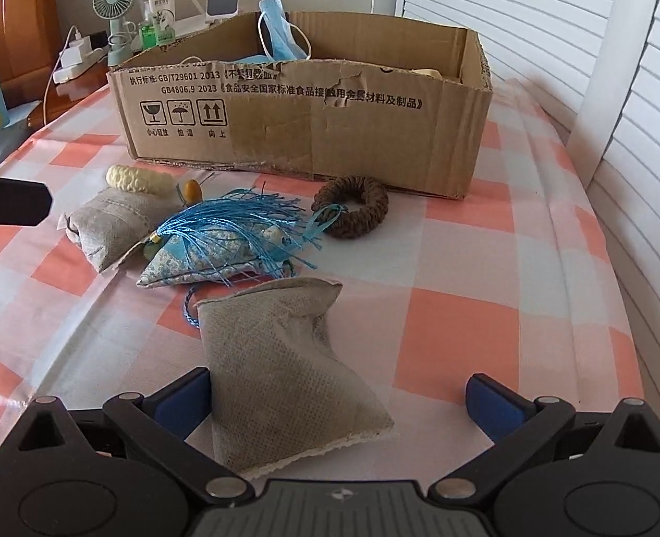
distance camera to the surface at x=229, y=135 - 23.8 centimetres
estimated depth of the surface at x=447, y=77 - 38.5 centimetres
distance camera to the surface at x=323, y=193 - 22.0 centimetres
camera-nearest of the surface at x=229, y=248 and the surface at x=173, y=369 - The surface at x=173, y=369
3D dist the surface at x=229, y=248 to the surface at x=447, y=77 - 34.1 centimetres
